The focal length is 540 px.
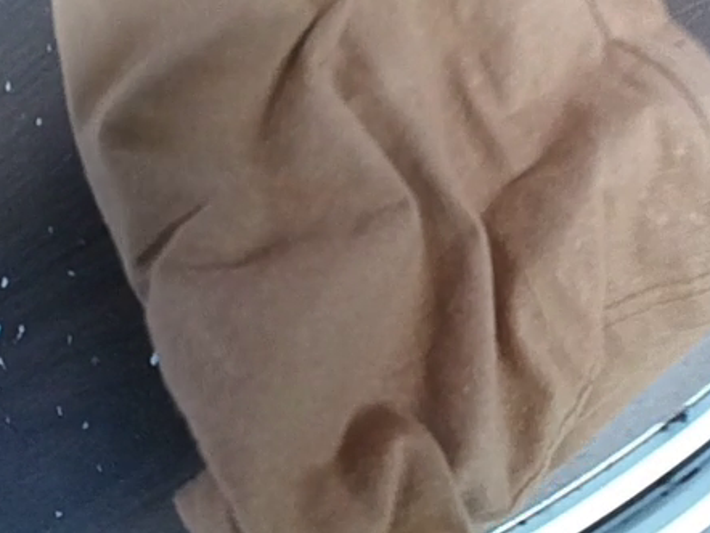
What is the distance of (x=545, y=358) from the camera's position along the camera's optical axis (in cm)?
12.7

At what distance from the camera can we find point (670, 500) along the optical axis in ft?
0.461

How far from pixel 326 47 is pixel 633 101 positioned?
0.273ft

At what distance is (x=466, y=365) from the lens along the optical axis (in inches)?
4.98

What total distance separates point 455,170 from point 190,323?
0.077 metres

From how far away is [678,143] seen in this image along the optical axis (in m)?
0.129

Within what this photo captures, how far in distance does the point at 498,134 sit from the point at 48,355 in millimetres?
141

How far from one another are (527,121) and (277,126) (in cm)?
6.5

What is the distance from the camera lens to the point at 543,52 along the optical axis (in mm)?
133

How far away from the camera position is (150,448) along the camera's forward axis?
0.455 feet

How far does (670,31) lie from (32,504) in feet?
0.810

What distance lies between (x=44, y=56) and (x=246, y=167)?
0.266 ft

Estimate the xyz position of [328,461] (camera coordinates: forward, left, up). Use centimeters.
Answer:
(12.3, 0.6, -4.6)

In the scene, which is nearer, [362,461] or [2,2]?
[362,461]

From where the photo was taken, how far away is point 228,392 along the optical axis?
12.6 centimetres

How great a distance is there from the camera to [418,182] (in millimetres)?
132

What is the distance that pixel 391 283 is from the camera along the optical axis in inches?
5.14

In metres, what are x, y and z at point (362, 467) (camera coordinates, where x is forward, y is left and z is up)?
(0.120, -0.002, -0.047)

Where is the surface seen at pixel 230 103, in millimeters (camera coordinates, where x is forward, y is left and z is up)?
(136, 32, 43)
